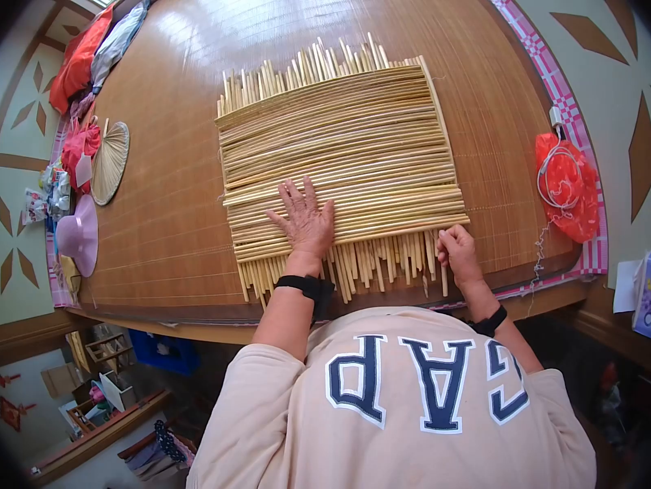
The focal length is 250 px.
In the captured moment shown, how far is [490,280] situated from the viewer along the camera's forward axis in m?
0.448

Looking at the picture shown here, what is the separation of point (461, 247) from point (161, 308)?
0.785 meters

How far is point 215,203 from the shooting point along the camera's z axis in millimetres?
556

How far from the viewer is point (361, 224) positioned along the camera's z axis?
464 mm

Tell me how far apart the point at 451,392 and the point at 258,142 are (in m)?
0.544

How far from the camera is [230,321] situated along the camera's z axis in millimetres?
555

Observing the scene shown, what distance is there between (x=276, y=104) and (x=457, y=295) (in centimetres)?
56.9

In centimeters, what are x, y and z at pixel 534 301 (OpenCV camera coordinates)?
(48.8, 13.6, 42.0)

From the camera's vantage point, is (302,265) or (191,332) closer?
(302,265)

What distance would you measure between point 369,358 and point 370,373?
1.8cm

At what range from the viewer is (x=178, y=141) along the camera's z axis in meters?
0.573

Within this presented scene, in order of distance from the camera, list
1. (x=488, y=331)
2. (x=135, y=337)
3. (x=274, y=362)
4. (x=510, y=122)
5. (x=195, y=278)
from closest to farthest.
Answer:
(x=274, y=362)
(x=488, y=331)
(x=510, y=122)
(x=195, y=278)
(x=135, y=337)

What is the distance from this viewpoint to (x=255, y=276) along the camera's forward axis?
525mm

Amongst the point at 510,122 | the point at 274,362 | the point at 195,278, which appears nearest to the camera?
the point at 274,362

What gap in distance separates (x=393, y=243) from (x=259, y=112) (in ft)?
1.344

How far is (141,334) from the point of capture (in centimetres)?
146.4

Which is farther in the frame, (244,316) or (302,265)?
(244,316)

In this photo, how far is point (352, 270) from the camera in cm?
48.6

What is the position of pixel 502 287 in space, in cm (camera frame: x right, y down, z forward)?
(39.1, 9.7, 44.5)

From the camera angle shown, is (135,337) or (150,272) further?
(135,337)

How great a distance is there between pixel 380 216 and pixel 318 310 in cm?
20.6

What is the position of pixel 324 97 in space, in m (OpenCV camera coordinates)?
(-0.003, -0.313, 0.469)

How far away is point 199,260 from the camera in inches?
22.55
